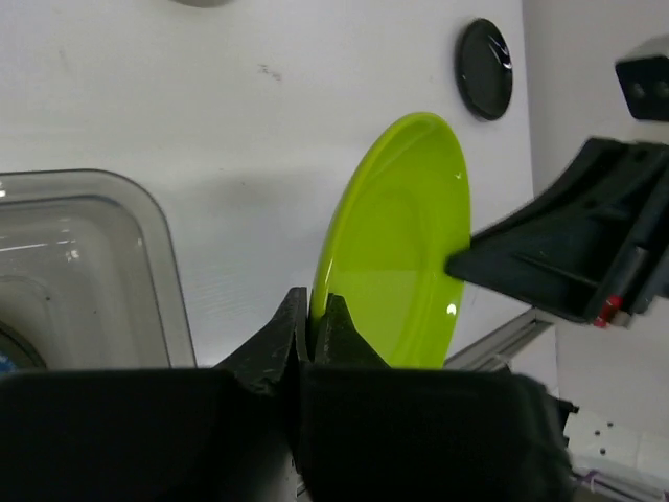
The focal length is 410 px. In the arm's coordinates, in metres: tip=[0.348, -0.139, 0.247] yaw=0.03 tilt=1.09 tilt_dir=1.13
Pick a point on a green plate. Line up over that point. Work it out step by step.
Green plate: at (400, 219)
Spot straight below the gripper: (173, 284)
Gap right in the picture ~ 0.064 m
Gap up in the picture ~ 0.036 m
Picture right, in the arm's axes = (cos(yaw), sin(yaw)) = (cos(0.03), sin(0.03)) = (1.000, 0.030)
Picture up, in the arm's axes = (-sin(yaw), cos(yaw)) = (-0.030, 1.000)
Move = gap right * picture right + gap up * picture up = 0.064 * (1.000, 0.030) + 0.036 * (-0.030, 1.000) = (0.063, 0.038) m
New position = tip + move = (0.348, -0.139) + (0.063, 0.038) = (0.411, -0.101) m
Distance to move = sqrt(0.063**2 + 0.038**2) = 0.074 m
Lined up before the move (within 0.02 m)? 0.074 >= 0.02, so no
